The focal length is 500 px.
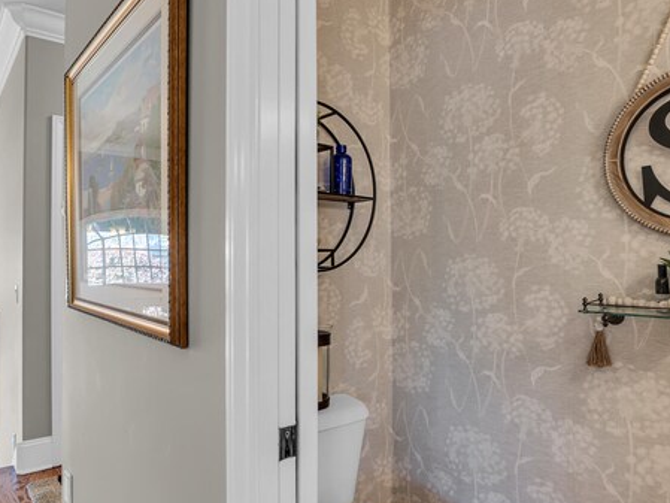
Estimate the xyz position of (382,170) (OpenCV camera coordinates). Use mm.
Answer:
(198, -335, 2111)

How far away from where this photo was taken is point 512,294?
1.72 m

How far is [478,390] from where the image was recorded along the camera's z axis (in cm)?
181

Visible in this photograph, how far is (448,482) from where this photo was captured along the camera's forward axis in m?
1.89

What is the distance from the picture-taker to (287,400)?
2.84ft

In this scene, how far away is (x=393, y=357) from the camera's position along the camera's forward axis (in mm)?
2104

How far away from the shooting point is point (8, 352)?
10.2ft

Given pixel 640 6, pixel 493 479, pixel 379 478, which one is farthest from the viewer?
pixel 379 478

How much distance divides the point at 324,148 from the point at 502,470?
1.30m

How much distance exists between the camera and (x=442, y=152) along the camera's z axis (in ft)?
6.34

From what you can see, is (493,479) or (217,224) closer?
(217,224)

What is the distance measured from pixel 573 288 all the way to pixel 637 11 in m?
0.81

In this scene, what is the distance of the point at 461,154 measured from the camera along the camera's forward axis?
1874 mm

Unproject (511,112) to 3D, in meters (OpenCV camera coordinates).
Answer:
(0.60, -0.47, 1.73)

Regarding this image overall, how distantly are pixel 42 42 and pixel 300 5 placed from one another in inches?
101

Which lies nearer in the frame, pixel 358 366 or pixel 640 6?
pixel 640 6

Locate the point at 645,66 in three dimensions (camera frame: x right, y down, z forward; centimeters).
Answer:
(87, -52, 144)

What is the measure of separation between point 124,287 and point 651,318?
56.9 inches

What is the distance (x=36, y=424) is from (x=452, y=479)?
228 cm

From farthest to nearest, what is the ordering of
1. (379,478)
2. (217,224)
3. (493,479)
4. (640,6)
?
1. (379,478)
2. (493,479)
3. (640,6)
4. (217,224)

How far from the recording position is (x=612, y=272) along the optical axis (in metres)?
1.49

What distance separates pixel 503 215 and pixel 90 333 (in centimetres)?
142
